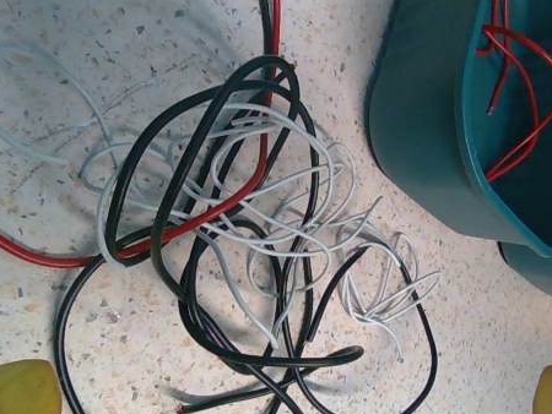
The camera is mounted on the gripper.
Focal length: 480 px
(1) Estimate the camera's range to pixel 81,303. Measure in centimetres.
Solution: 16.3
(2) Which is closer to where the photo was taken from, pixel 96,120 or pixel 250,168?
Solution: pixel 96,120
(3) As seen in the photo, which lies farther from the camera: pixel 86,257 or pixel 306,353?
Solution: pixel 306,353
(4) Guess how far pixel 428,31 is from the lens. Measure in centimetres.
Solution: 23.4
